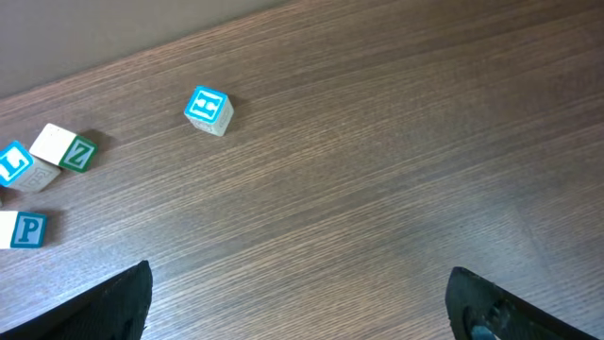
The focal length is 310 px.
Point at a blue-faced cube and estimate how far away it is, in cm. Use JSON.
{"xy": [209, 111], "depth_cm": 27.1}
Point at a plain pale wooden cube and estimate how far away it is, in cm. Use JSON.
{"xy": [61, 147], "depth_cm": 26.3}
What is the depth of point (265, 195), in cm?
28.0
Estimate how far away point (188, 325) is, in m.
0.25
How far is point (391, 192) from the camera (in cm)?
27.9
